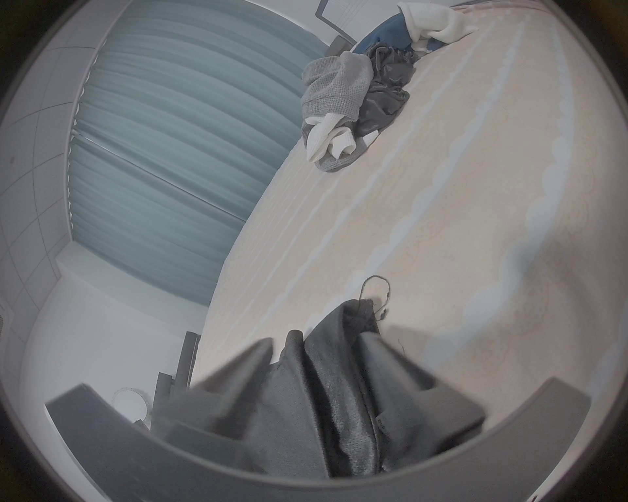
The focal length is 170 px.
Find the depth of the spot at pixel [314, 209]. Round it.
10 inches.
So which is further, the spot at pixel [235, 125] or the spot at pixel [237, 327]?
The spot at pixel [235, 125].
How far into the scene is the spot at pixel [454, 289], counting from the camera? Round it.
3 inches.
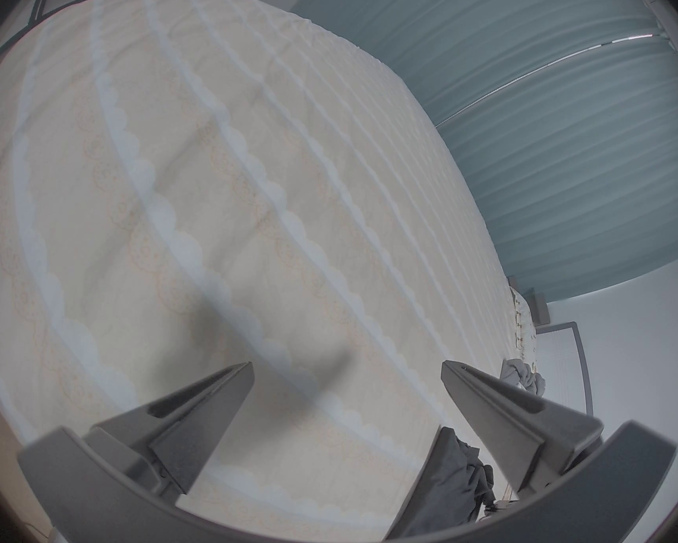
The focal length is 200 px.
Find the depth of the spot at pixel [186, 235]. Round it.
4 inches.
So which is further, the spot at pixel [339, 219] or the spot at pixel [479, 291]?
The spot at pixel [479, 291].
How far into the scene is the spot at pixel [488, 260], counting from the camera? Round it.
29 inches.
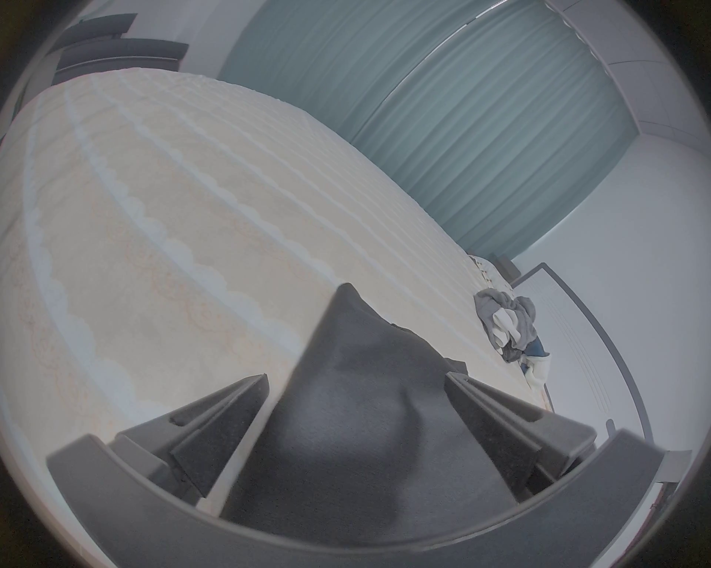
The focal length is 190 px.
Find the depth of the spot at pixel [484, 179]. Round it.
47 inches.
So which is further, the spot at pixel [443, 185] or the spot at pixel [309, 171]?
The spot at pixel [443, 185].
How far into the scene is the spot at pixel [530, 241], counting from the camera? Round it.
52 inches.
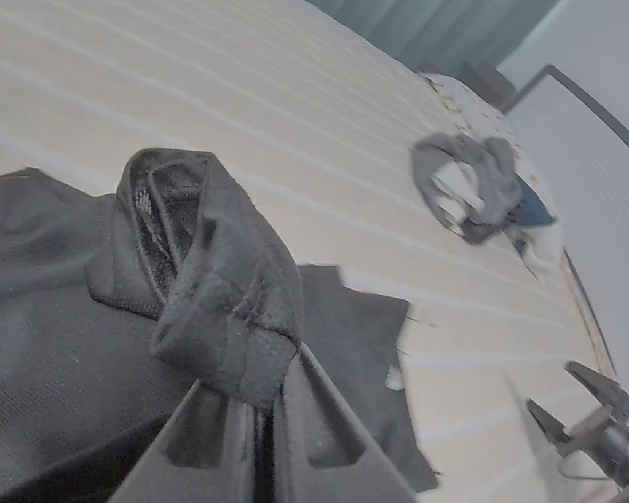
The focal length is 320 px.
Find the depth of the spot at pixel [475, 155]. Round it.
22 inches.
So which is further, the spot at pixel [502, 22] or the spot at pixel [281, 190]?
The spot at pixel [502, 22].
How far into the scene is the spot at pixel [257, 39], counting from the camera? Round it.
20 inches.
